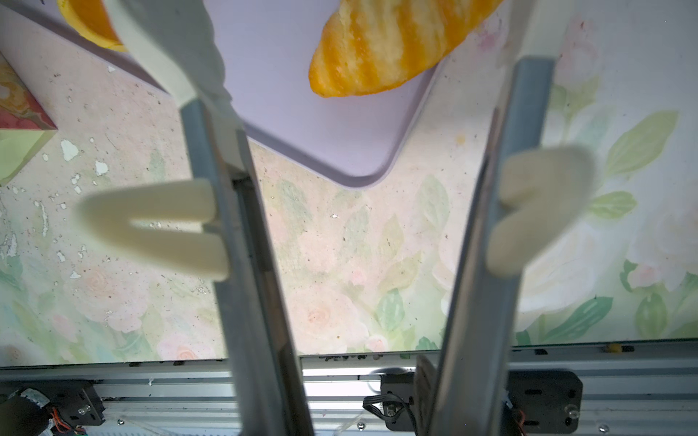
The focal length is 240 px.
The z-distance from the camera to the point at column 152, row 307 is 293 millimeters.
The point at column 445, row 218 lies at roughly 220 millimeters from the camera.
Straight-line distance, the striped golden croissant seen at column 393, row 49 to the point at column 160, row 105: 214 millimeters.
The 3D distance between the point at column 528, row 338 and the point at column 73, row 287 comes to 520 millimeters.
The estimated depth of the striped golden croissant seen at column 393, row 49 from the camera is 145 millimeters.
The real-world distance between the point at column 445, row 218 and the point at column 440, row 178 is approximately 34 millimeters.
The real-world distance between the point at column 152, row 307 and the point at column 303, row 132 is approximately 271 millimeters.
Between the point at column 73, row 287 and the point at column 528, row 338, the more distant from the lens is the point at column 73, row 287.
